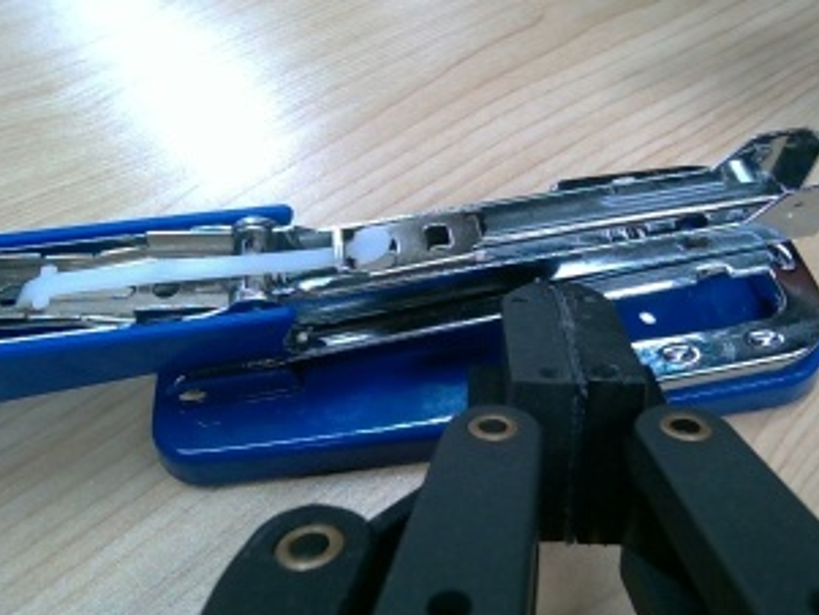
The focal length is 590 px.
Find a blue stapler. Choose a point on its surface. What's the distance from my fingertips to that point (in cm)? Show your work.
Where the fingertips would meet: at (546, 360), depth: about 11.2 cm
Blue stapler: at (311, 333), depth: about 9.9 cm
Ahead = object depth - fingertip depth = 9.9 - 11.2 = -1.3 cm
Right of the fingertips: about -4.1 cm
Down from the fingertips: about -0.5 cm
Distance = sqrt(ahead^2 + right^2 + down^2) = sqrt((-1.3)^2 + (-4.1)^2 + (-0.5)^2) = 4.3 cm
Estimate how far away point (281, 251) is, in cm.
9.8
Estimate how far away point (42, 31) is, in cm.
18.8
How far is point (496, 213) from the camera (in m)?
0.105
